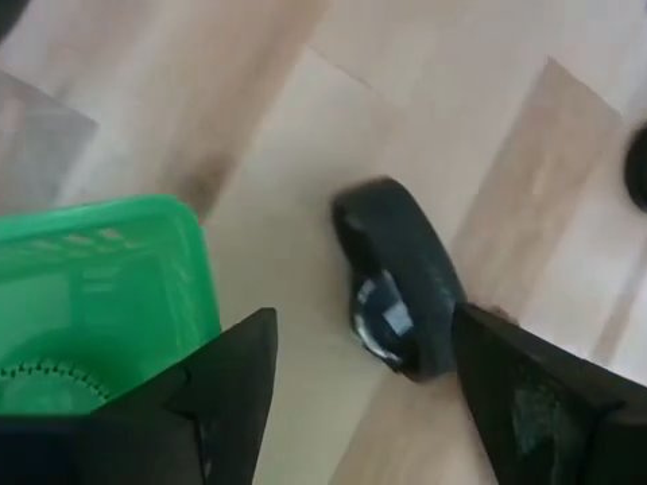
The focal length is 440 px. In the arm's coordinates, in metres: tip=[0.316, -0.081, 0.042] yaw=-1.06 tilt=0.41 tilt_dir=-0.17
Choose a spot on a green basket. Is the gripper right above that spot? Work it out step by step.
Green basket: pixel (55, 303)
Spot straight below the gripper: (319, 294)
Error right in the picture ≈ -0.085 m
Error up in the picture ≈ 0.002 m
Picture right, in the arm's axes = (cos(yaw), sin(yaw)) = (cos(-1.06), sin(-1.06)) = (0.489, -0.872)
Picture up, in the arm's axes = (-sin(yaw), cos(yaw)) = (0.872, 0.489)
Move = error right × picture right + error up × picture up = -0.085 × (0.489, -0.872) + 0.002 × (0.872, 0.489) = (-0.040, 0.075) m
New position = tip + move = (0.316, -0.081) + (-0.040, 0.075) = (0.276, -0.006) m
Distance to move = √((-0.040)² + 0.075²) = 0.085 m
Lined up (within 0.02 m)? 0.085 ≥ 0.02, so no
